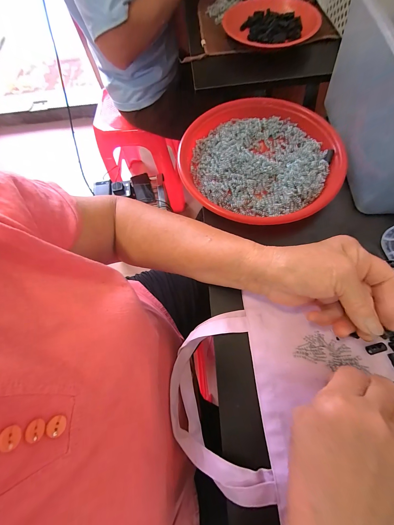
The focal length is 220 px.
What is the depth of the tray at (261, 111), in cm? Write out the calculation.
Opposite edges: (177, 160), (347, 160)
Actual span ≈ 26.0 cm
Span in pixels = 347 - 177 = 170 px
Distance = focal length × actual span / span in pixels = 220 × 26.0 / 170 = 33.6 cm
